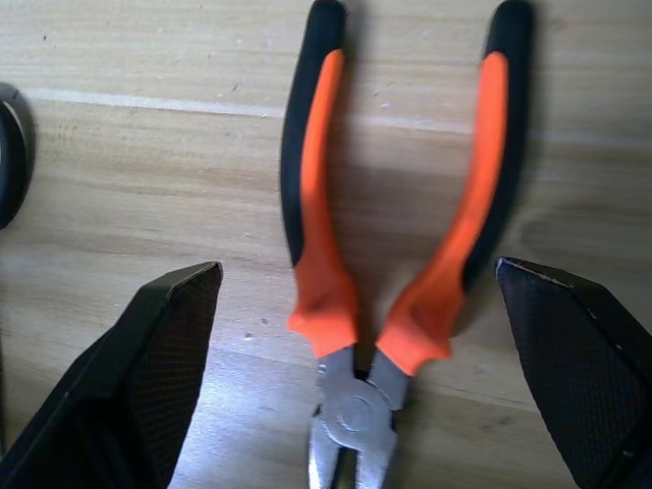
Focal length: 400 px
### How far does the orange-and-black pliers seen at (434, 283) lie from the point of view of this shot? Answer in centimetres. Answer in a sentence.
The depth at the orange-and-black pliers seen at (434, 283) is 10.7 cm.

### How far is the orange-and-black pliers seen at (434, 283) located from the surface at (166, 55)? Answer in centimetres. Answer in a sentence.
The segment joining the orange-and-black pliers seen at (434, 283) and the surface at (166, 55) has a length of 12.3 cm.

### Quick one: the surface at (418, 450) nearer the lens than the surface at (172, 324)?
No

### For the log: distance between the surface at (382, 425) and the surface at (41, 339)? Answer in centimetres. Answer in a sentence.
The straight-line distance between the surface at (382, 425) and the surface at (41, 339) is 13.2 cm.

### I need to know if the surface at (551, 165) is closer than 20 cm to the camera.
Yes

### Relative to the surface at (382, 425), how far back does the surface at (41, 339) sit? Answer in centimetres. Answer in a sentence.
The extra depth of the surface at (41, 339) over the surface at (382, 425) is 4.2 cm.

